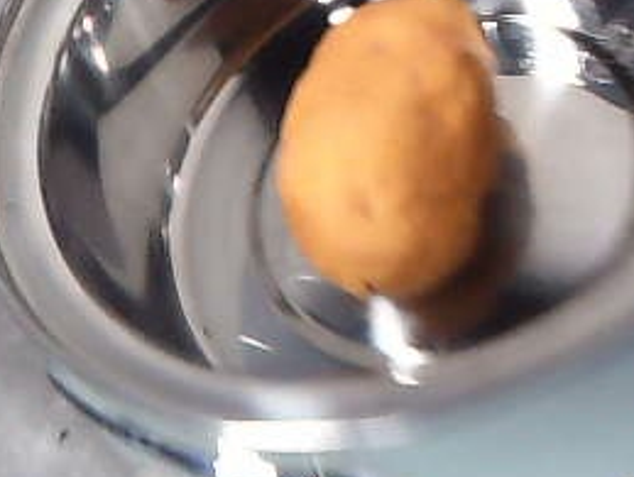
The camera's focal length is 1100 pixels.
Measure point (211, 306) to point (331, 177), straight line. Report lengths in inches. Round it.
3 inches
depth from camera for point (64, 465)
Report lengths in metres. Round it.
0.42 metres
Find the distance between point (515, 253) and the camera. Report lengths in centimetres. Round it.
37 centimetres
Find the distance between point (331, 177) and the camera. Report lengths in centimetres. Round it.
31 centimetres
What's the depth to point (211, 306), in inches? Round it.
15 inches
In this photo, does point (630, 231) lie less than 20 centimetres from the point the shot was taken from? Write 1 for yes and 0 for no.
0
